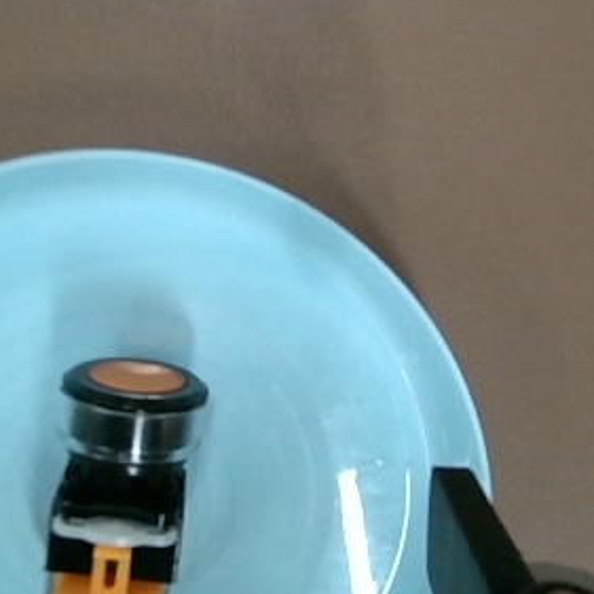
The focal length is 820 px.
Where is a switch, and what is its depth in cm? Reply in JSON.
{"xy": [117, 514], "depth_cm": 18.3}
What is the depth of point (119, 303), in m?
0.21
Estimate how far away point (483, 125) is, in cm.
21.0
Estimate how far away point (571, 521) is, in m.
0.22
